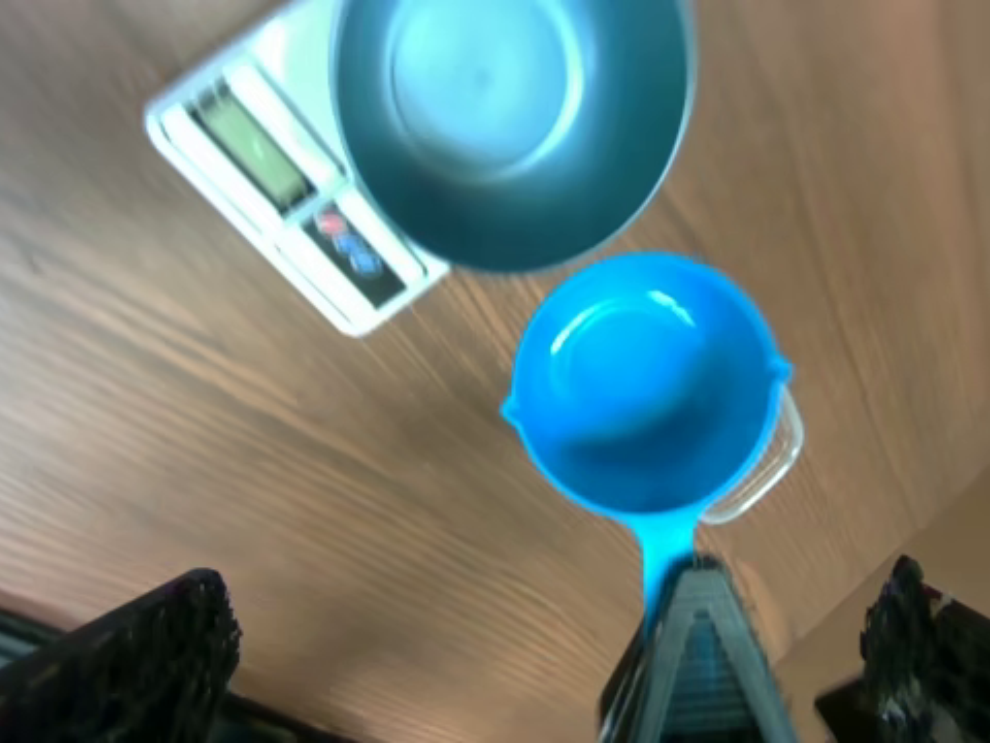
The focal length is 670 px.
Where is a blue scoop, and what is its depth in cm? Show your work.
Position in the image: (640, 409)
Endpoints: (556, 487), (763, 323)
Size in pixels = √((763 − 556)² + (487 − 323)²) = 264 px
Physical size ≈ 8.4 cm
Depth = focal length × physical size ÷ size in pixels = 670 × 8.4 ÷ 264 = 21.3 cm
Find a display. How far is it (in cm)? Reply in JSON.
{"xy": [219, 112], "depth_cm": 31.3}
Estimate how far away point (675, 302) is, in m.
0.228
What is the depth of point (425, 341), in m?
0.436
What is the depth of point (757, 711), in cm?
21.7
